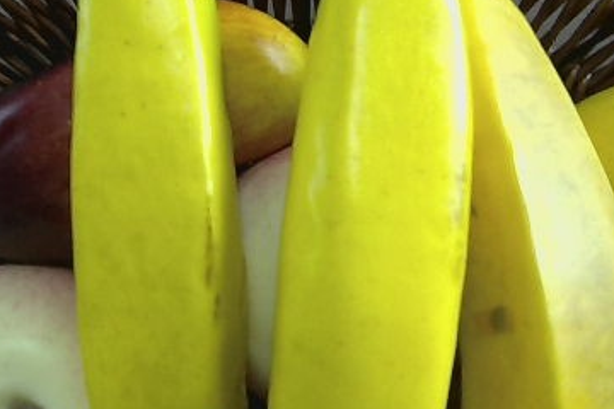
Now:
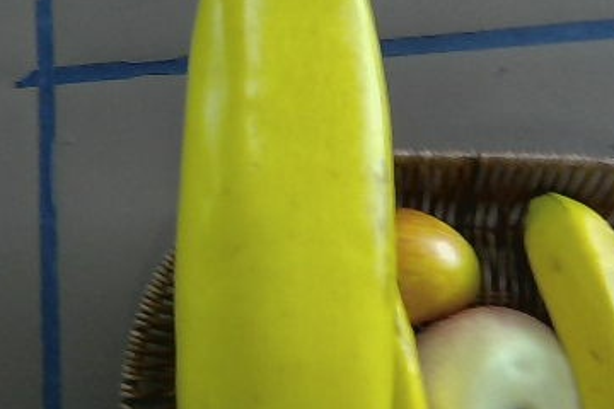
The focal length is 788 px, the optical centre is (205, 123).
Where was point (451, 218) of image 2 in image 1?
[287, 10]
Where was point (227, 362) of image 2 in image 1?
out of view
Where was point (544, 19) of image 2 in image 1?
out of view
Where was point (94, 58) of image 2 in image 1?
out of view
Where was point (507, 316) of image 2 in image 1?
hidden
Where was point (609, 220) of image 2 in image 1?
out of view
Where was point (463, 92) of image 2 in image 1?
out of view
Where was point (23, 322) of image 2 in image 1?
out of view
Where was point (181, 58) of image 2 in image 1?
out of view
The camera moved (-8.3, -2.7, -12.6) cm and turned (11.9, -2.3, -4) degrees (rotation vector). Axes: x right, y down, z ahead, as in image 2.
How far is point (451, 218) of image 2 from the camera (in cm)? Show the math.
In image 1: (287, 10)
Lens distortion: small
With the camera's turn undone = (287, 10) rotated by (-11.9, 2.3, 4) degrees = (320, 181)
Parallax in x = 320 − 451 = -131 px
Pixels from centre = 320 − 205 = 115 px
Depth = (focal length × move right − pixels from centre × move ahead) ÷ parallax = (788 × (-8.3) − 115 × (-12.6)) ÷ (-131) = (-6540.4 − (-1449)) ÷ (-131) = -5091.4 ÷ (-131) = 38.9 cm
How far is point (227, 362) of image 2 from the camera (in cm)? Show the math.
In image 1: out of view, so can't triangulate
Depth by eye ≈ 13.1 cm
